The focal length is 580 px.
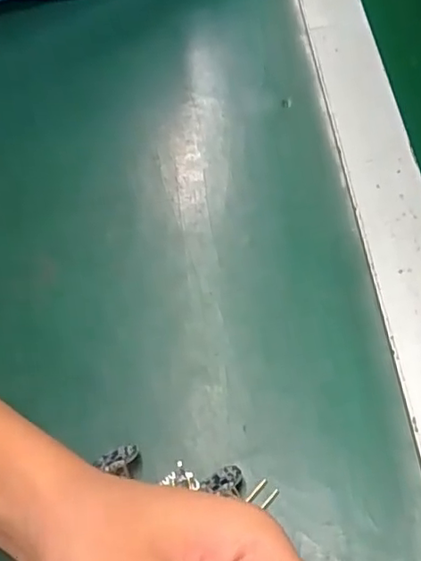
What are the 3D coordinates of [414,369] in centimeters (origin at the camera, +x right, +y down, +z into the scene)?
(11.3, 4.9, 31.3)

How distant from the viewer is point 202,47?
0.50m

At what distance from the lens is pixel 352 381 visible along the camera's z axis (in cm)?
31.6

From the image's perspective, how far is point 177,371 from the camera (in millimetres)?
333

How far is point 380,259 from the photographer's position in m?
0.36

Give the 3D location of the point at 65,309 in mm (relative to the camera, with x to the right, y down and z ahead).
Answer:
(-89, 19, 369)

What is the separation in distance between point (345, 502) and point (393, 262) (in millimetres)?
149

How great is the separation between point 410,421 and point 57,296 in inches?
8.89

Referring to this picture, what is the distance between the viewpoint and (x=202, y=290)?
365 millimetres

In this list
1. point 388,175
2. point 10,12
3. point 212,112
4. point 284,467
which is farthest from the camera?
point 10,12

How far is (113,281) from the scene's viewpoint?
0.38m

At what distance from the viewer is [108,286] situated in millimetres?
375

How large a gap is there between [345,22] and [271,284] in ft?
0.82

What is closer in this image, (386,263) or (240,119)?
(386,263)

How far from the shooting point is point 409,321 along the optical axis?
0.33m

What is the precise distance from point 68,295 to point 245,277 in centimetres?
11.2

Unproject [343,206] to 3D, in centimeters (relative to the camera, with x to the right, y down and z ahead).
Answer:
(8.9, -4.9, 39.1)

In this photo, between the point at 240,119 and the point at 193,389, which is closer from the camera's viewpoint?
the point at 193,389

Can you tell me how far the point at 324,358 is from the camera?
1.074 feet

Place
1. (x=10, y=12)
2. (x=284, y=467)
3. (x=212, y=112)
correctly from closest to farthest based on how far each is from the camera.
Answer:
1. (x=284, y=467)
2. (x=212, y=112)
3. (x=10, y=12)

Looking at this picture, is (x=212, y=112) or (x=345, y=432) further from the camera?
(x=212, y=112)

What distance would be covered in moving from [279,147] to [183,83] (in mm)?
104

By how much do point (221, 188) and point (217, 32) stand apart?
0.557ft
